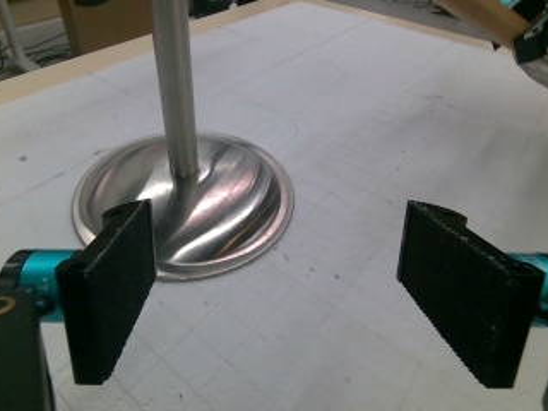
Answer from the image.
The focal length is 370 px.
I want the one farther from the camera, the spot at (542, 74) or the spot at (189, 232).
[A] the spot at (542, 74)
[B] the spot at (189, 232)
A
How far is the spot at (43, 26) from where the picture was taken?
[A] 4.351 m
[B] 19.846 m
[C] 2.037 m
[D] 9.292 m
C
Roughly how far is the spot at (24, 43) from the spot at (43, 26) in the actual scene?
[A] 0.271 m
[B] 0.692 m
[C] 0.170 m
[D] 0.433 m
A
